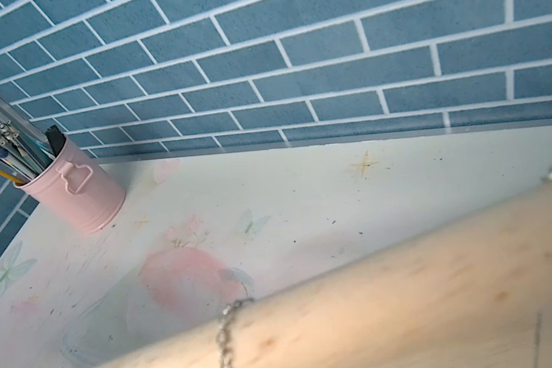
Q: Across, is the pink pen cup bigger than 20 cm?
A) No
B) Yes
A: A
